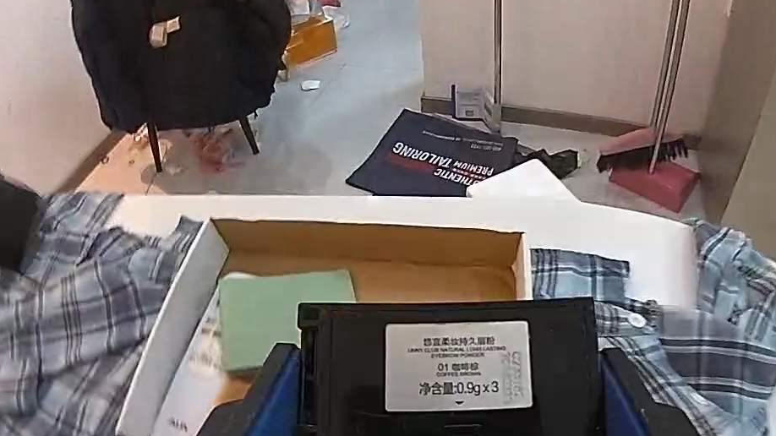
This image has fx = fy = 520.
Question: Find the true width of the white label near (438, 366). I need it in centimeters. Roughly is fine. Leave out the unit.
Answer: 2

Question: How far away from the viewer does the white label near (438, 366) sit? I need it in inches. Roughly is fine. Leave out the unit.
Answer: 4

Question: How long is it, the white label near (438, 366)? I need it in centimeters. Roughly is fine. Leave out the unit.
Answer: 3

